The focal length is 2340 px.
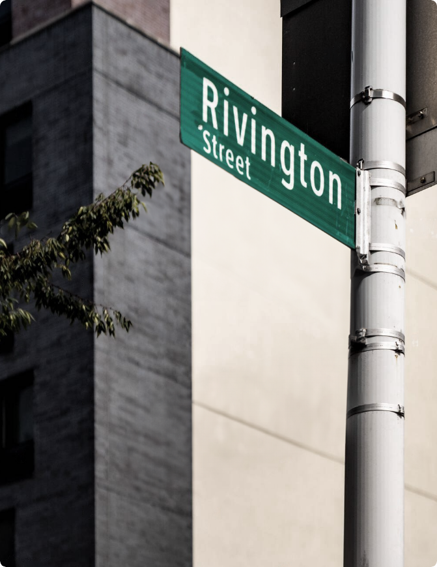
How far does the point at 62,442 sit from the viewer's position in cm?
3847

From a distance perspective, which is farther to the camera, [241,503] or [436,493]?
[436,493]

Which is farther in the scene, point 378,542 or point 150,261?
point 150,261

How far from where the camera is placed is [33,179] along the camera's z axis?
42.3 m

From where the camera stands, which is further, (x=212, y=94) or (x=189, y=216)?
(x=189, y=216)

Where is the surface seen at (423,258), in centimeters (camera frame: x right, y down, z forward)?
(480, -59, 5481)

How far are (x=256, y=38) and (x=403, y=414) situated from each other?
129 feet

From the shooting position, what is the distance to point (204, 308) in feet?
141

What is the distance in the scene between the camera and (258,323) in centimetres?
4522

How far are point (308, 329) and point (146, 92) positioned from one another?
724cm

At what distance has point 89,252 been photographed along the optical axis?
39187 mm

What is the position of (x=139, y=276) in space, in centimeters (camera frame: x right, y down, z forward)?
(-138, -11, 4087)

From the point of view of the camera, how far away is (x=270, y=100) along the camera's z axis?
48.7 meters

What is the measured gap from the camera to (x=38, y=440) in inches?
1547

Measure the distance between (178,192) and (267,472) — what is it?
5514 mm

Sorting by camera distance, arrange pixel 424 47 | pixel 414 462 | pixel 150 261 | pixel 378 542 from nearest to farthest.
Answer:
pixel 378 542 < pixel 424 47 < pixel 150 261 < pixel 414 462

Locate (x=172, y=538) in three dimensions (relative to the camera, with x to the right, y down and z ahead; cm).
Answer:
(-77, 431, 3962)

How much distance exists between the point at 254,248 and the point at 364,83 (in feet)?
115

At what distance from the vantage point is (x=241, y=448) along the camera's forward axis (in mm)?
43000

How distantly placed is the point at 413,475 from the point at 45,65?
45.7 feet

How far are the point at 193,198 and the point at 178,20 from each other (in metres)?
3.82

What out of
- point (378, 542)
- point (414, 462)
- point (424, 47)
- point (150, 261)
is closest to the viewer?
point (378, 542)

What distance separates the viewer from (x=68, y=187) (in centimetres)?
4091
